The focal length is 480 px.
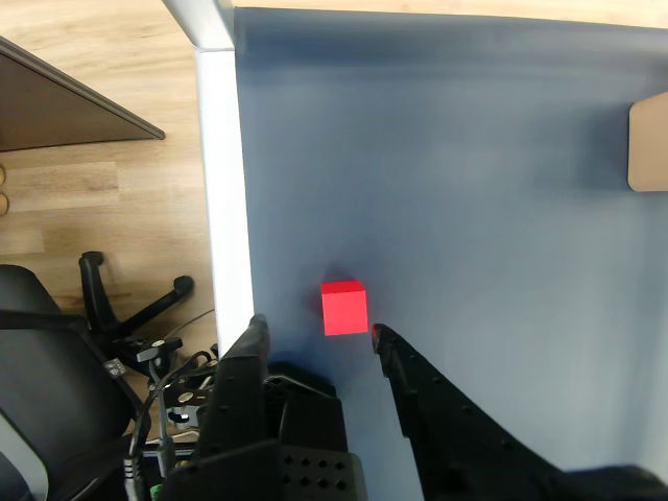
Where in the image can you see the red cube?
[344,307]

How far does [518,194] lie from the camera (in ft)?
0.728

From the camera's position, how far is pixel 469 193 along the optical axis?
0.221 m

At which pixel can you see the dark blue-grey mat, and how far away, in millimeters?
(449, 188), 220 millimeters

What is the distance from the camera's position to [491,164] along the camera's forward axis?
0.219 meters

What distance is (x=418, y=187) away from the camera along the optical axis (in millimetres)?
219

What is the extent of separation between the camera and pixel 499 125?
0.216 meters

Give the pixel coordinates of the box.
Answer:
(649,141)

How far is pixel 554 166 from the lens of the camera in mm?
220

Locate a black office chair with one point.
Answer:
(97,296)

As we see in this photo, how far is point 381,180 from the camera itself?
21.8cm
